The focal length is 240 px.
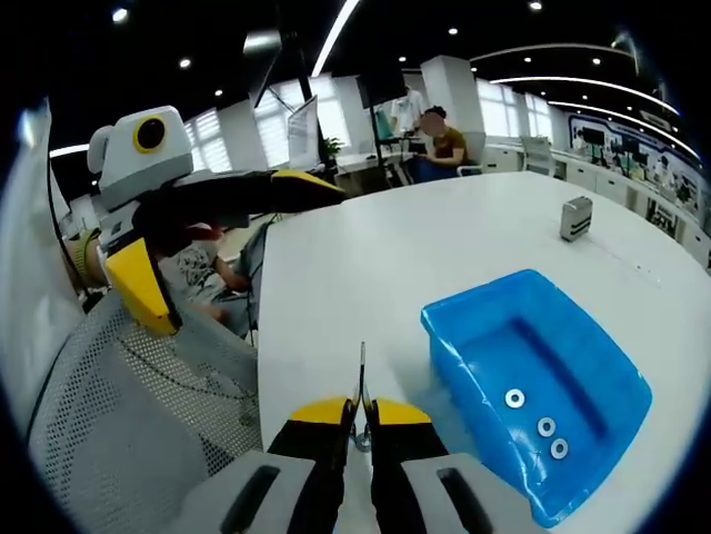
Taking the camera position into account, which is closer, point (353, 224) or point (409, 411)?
point (409, 411)

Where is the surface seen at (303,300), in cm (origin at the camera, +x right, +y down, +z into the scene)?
(-6.9, 2.2, 29.3)

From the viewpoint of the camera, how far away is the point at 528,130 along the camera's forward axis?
11.736 ft

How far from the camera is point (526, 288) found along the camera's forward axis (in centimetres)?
17.0

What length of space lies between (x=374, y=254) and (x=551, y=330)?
0.266 meters

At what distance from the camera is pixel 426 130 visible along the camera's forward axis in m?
1.650

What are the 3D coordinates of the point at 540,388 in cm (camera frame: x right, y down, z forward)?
(14.2, 8.1, 12.8)

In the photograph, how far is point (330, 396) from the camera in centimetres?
17.6

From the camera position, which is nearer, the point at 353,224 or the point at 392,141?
the point at 353,224

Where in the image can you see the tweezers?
(361,376)

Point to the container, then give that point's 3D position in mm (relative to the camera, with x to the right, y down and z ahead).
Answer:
[450,328], at (72, 35, 171)

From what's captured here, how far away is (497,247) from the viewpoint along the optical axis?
1.013 feet

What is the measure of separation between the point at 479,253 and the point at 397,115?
253.0 cm

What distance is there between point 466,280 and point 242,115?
14.372ft

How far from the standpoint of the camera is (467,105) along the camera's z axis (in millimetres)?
2542

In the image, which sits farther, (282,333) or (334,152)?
(334,152)

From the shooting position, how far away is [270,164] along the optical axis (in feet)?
11.244

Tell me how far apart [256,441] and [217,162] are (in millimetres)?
4391

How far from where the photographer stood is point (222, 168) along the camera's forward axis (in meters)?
3.209
